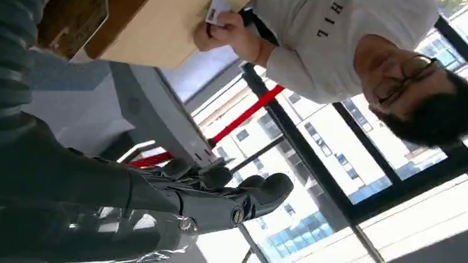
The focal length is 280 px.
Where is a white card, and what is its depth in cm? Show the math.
Location: (220, 5)
Opposite edges: (215, 24), (224, 0)
Size in the image = sqrt((224 - 215)^2 + (24 - 0)^2) = 26 px
Physical size ≈ 5.8 cm
Distance from the camera = focal length * physical size / size in the image = 280 * 5.8 / 26 = 62.5 cm
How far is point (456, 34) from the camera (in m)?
2.759
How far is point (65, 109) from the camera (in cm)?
208.4
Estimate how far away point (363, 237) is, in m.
3.291
